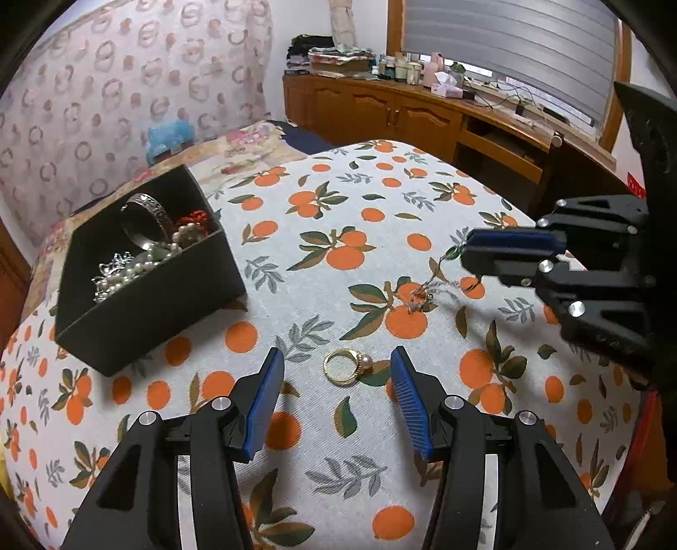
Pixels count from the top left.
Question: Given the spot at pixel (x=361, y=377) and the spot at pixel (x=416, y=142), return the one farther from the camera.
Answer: spot at pixel (x=416, y=142)

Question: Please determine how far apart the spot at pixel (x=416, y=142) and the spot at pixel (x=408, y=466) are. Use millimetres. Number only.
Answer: 1396

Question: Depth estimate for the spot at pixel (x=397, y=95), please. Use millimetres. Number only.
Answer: 1060

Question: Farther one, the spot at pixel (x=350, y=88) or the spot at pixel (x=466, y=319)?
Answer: spot at pixel (x=350, y=88)

